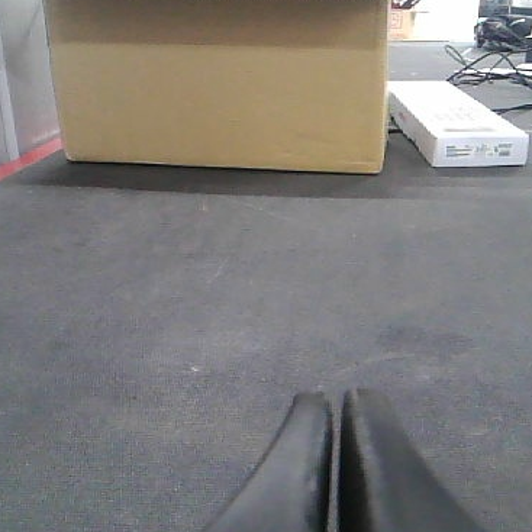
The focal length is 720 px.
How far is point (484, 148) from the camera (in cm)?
103.6
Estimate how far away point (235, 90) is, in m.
0.964
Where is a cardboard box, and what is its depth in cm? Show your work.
Pixel: (255, 74)
Endpoints: (52, 72), (386, 78)
Size in the image = √((386 − 52)² + (78 − 72)²) = 334 px
Real size ≈ 45.1 cm
Distance = focal length × real size ÷ size in the image = 720 × 45.1 ÷ 334 = 97.2 cm
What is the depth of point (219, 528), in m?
0.078
